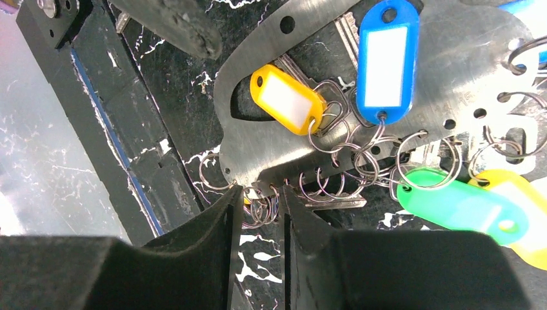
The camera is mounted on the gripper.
Q1. Which way must the camera pan, right or left, for the blue key near (x=390, y=25) to leave the frame without ever passing the middle? Return JSON.
A1. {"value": "left"}

Q2. Would the test x < width / 2 evaluate to true for the green key near (x=460, y=206)? Return JSON.
A2. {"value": "no"}

Q3. Switching this landscape shot to portrait by rotating it 90 degrees to the left, is the blue key near (x=390, y=25) below or above the yellow tag near (x=509, y=185)? Return JSON.
A3. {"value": "below"}

Q4. Which side, right or left, should the arm veer to deliberately nudge the green key near (x=460, y=206)? Return JSON.
A4. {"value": "right"}

Q5. If pixels are streamed from the bottom row upward, does the blue key near (x=390, y=25) arrive after the yellow key near (x=291, y=103)? Return JSON.
A5. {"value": "yes"}

